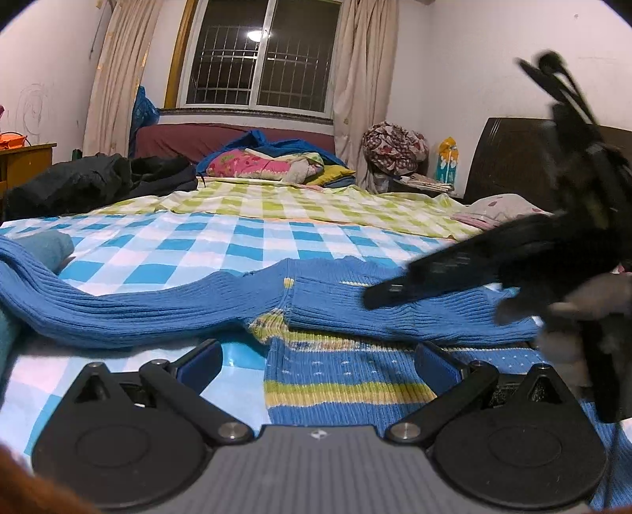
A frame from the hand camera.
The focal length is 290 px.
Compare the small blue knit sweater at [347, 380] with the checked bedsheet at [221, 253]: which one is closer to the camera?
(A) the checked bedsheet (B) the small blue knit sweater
B
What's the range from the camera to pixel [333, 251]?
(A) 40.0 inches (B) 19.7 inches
B
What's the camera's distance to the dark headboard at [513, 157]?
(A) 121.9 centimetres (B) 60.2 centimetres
A
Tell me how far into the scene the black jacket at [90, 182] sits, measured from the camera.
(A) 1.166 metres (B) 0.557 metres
B
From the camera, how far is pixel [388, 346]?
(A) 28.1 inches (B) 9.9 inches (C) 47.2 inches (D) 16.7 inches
B
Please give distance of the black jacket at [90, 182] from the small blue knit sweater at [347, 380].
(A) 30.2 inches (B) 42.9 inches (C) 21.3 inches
A
